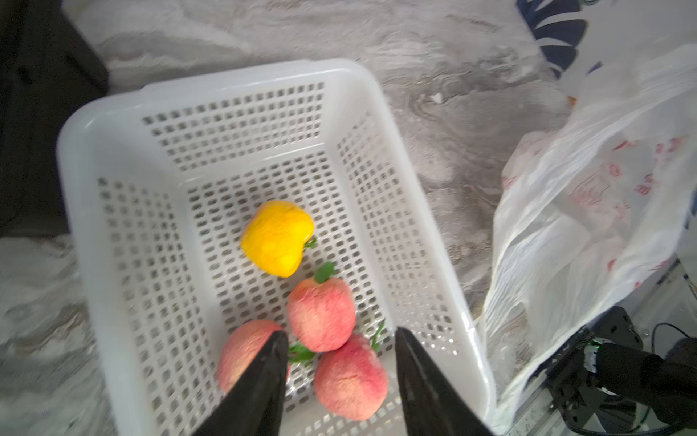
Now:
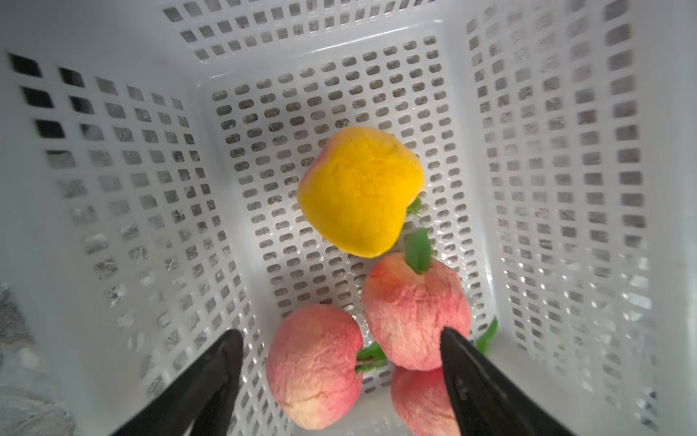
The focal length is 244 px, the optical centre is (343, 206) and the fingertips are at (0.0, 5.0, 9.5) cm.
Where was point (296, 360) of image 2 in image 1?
[237, 348]
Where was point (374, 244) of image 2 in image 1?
[284, 263]
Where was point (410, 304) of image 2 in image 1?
[310, 298]
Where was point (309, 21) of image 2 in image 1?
[248, 149]
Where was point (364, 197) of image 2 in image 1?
[275, 234]
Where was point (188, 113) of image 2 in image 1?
[172, 201]
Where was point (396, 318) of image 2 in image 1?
[303, 309]
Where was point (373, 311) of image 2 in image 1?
[291, 310]
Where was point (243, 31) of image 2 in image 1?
[209, 156]
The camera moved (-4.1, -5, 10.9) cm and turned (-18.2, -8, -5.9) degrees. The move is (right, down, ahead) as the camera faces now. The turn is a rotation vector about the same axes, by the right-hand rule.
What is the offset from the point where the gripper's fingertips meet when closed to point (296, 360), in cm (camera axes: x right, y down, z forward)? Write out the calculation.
In image 1: (237, 348)
Lens distortion: small
With the camera's turn undone = (237, 348) rotated by (18.2, 8, 5.9) degrees = (276, 246)
Parallax in y = 246 - 360 = -114 px
Pixels from centre = 246 - 206 = 40 px
Depth = (focal length * move down - pixels from centre * move ahead) / parallax = (244 * (-5) - 40 * 10.9) / (-114) = (-1220 - 436) / (-114) = -1656 / (-114) = 14.5 cm
Right of the camera ~ -2.8 cm
Down from the camera ~ 8.6 cm
From the fingertips = (right, down, depth) - fingertips = (-2.8, 8.6, 14.5) - (0.0, 5.0, 9.5) = (-2.8, 3.6, 5.0) cm
Between the fingers? no
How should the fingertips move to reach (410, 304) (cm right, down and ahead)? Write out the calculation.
In image 1: (310, 298)
Lens distortion: small
With the camera's turn undone = (310, 298) rotated by (18.2, 8, 5.9) degrees = (341, 214)
Parallax in y = 214 - 304 = -90 px
Pixels from centre = 214 - 206 = 8 px
Depth = (focal length * move down - pixels from centre * move ahead) / parallax = (244 * (-5) - 8 * 10.9) / (-90) = (-1220 - 87.2) / (-90) = -1307.2 / (-90) = 14.5 cm
Right of the camera ~ 4.0 cm
Down from the camera ~ 5.5 cm
From the fingertips = (right, down, depth) - fingertips = (4.0, 5.5, 14.5) - (0.0, 5.0, 9.5) = (4.0, 0.5, 5.0) cm
Between the fingers? no
